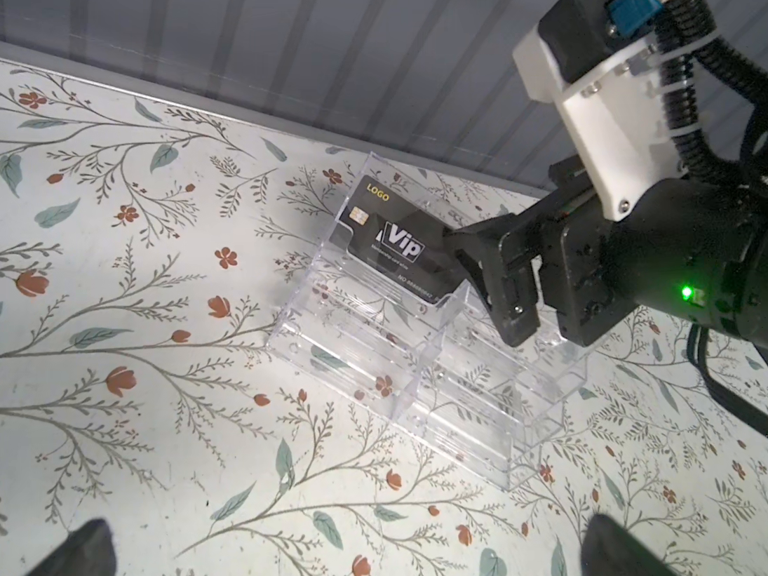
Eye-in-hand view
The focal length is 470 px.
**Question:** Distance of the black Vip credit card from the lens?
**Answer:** Around 0.29 metres

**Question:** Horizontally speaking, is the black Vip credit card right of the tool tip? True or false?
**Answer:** True

